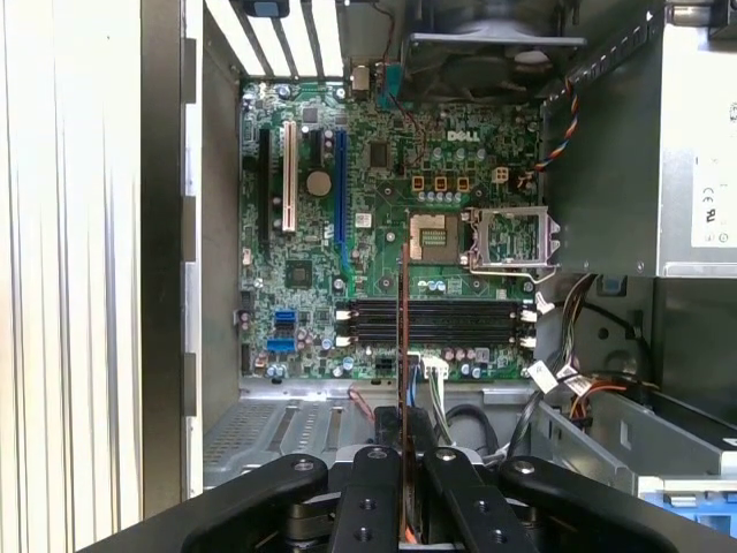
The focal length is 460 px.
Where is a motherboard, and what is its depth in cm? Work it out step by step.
Pixel: (354, 173)
Opposite edges: (387, 377), (393, 97)
Span in pixels = √((393 - 387)² + (377 - 97)²) = 280 px
True span ≈ 22.9 cm
Depth = focal length × true span / span in pixels = 460 × 22.9 / 280 = 37.6 cm
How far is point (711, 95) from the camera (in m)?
0.232
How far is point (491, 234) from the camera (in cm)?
37.4
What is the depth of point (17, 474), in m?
0.395
